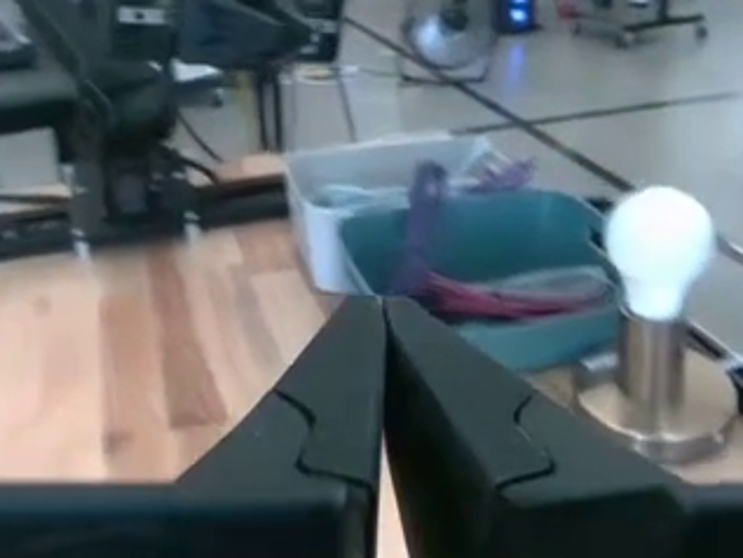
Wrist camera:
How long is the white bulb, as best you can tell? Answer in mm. 77 millimeters
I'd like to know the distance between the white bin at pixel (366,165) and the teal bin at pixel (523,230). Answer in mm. 172 millimeters
